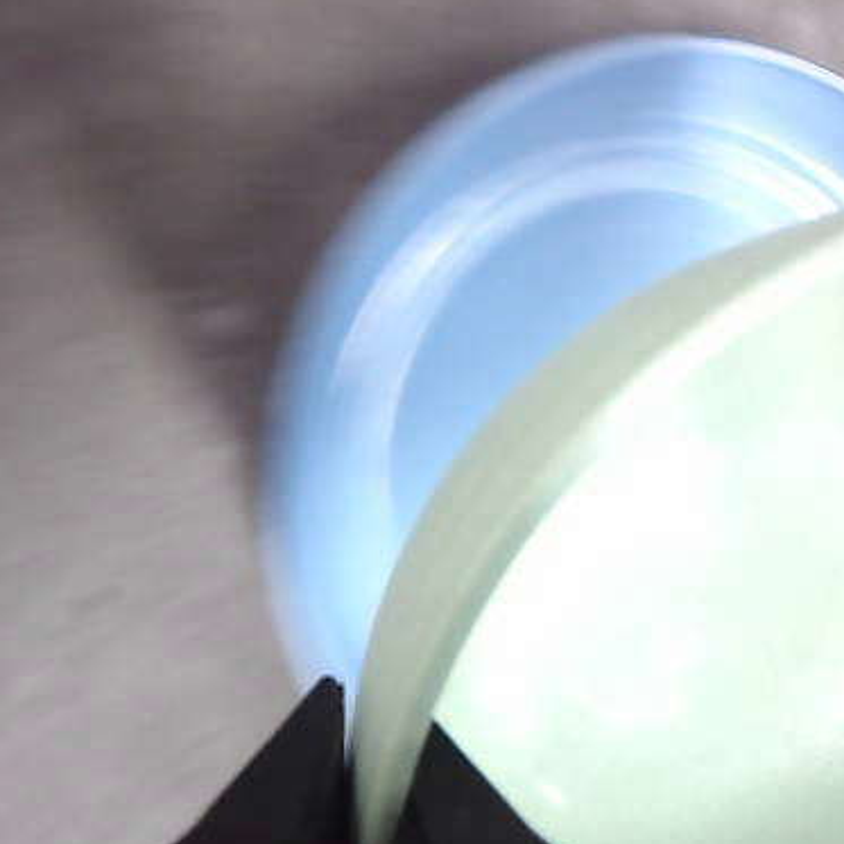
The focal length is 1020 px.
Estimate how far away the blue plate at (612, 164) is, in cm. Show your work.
Real size ≈ 17.1 cm
Opposite edges: (264, 520), (801, 62)
Size in pixels = √((801 - 264)² + (520 - 62)²) = 706 px
Distance from the camera = focal length · real size / size in pixels = 1020 · 17.1 / 706 = 24.7 cm
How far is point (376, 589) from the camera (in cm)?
24.5
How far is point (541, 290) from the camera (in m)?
0.257
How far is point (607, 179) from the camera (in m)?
0.259
